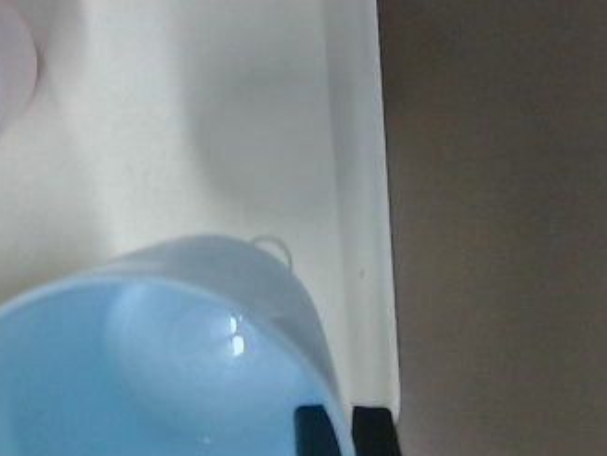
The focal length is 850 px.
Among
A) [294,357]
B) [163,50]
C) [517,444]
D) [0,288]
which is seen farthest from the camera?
[517,444]

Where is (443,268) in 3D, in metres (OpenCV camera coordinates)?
(0.058, 0.016, 0.356)

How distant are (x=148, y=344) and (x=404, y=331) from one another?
0.163 metres

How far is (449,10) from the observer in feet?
1.067

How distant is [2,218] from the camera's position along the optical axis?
0.341 meters

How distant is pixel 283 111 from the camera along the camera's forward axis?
33.4 cm

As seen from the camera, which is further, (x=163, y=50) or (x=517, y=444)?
(x=517, y=444)

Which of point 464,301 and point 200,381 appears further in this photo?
point 464,301

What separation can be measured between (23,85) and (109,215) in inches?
2.57

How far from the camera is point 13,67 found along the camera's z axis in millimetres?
290

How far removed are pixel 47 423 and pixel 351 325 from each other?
0.581 ft

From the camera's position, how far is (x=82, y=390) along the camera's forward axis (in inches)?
8.29

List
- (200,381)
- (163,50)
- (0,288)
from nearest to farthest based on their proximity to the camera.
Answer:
(200,381)
(163,50)
(0,288)

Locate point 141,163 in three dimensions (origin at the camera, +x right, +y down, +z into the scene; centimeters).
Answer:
(-6.5, -2.6, 33.8)

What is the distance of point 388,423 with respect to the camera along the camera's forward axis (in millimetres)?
153

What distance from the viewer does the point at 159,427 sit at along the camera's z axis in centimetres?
22.3

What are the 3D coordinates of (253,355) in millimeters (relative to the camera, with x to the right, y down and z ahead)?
(-13, 32, 222)

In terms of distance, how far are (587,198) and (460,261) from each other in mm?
57

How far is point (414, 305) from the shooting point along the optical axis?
0.360 m

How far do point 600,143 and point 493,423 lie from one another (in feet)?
0.421

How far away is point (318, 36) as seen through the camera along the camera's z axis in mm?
325

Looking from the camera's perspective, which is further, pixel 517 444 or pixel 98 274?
pixel 517 444

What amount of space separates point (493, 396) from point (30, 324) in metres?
0.238
